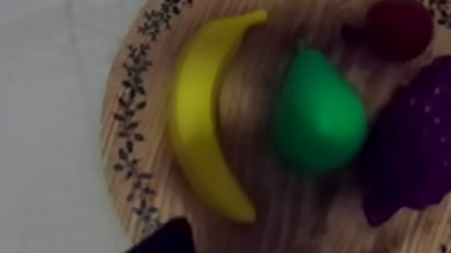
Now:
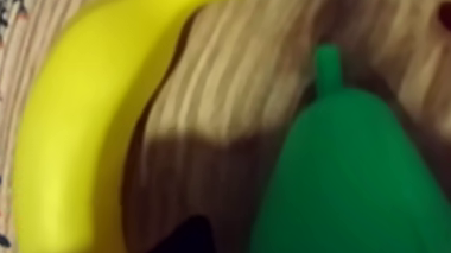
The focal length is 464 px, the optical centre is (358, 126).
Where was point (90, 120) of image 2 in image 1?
[214, 60]
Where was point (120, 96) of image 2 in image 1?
[225, 53]
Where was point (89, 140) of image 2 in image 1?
[213, 68]
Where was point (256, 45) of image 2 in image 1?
[272, 43]
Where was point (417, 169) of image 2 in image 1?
[334, 69]
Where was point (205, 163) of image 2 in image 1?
[250, 91]
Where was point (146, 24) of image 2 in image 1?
[234, 29]
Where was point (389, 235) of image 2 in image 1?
[325, 81]
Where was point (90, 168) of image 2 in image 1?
[212, 78]
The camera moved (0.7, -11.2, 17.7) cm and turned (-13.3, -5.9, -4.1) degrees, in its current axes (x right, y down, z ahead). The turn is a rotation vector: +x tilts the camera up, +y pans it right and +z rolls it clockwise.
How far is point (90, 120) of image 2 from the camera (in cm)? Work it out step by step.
Match in image 1: (214, 60)
Lens distortion: too large to triangulate
Depth by eye ≈ 9.8 cm
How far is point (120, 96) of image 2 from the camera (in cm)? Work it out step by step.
Match in image 1: (225, 53)
Lens distortion: too large to triangulate
Depth by eye ≈ 10.2 cm
